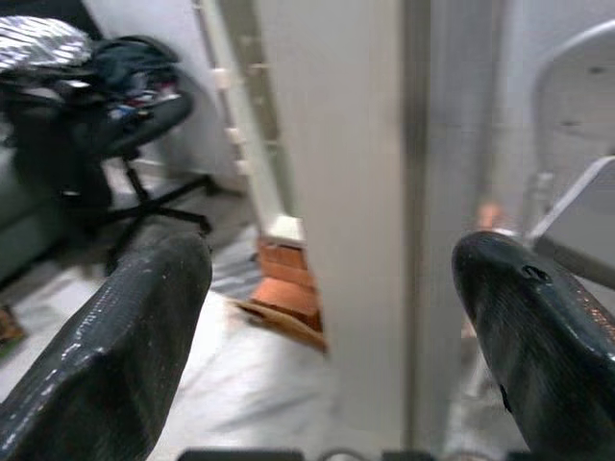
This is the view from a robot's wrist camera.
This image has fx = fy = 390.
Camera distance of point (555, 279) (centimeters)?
7.1 cm.
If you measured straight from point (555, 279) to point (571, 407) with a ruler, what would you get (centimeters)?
2.1 cm.
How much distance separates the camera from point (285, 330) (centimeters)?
105.2 cm.
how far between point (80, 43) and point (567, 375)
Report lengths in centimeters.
150.1 cm.
